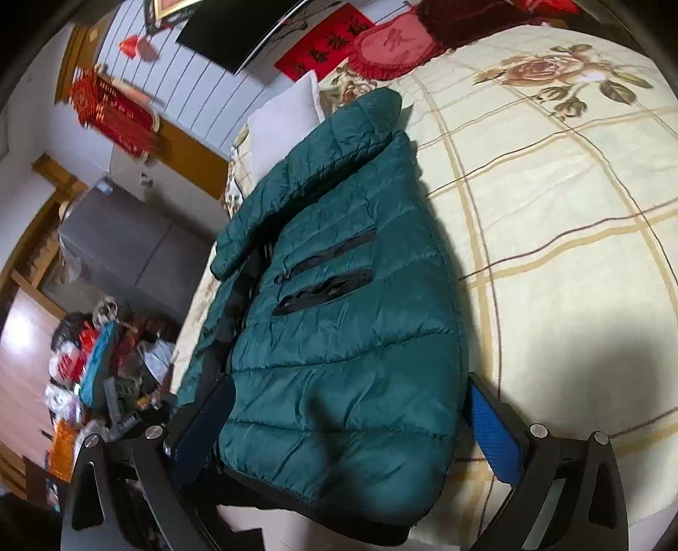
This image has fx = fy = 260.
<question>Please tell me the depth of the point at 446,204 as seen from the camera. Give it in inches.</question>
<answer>7 in</answer>
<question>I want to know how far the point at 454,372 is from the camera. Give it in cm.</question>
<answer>9 cm</answer>
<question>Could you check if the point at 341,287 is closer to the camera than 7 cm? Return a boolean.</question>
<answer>false</answer>
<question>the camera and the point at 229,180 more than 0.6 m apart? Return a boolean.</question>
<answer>true</answer>
